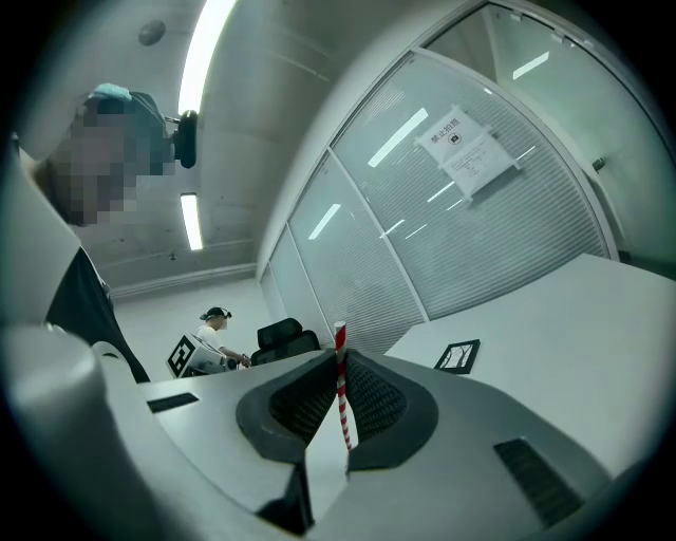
How far does the point at (357, 290) lie from the point of view of this shot?
around 133 centimeters

Checking: how far is the point at (452, 268) from my camera right now?
around 78 centimeters

Which is closer to the camera if you compare the point at (205, 247) and the point at (245, 286)?
the point at (205, 247)

Taking depth into account, what's the distance between the point at (205, 247) and the point at (452, 268)?
around 399 centimeters

How much extra depth does the point at (250, 300) have over the point at (262, 240)?
around 46 centimeters

How far are the point at (437, 152) and the point at (245, 286) from each other?
around 412 centimeters

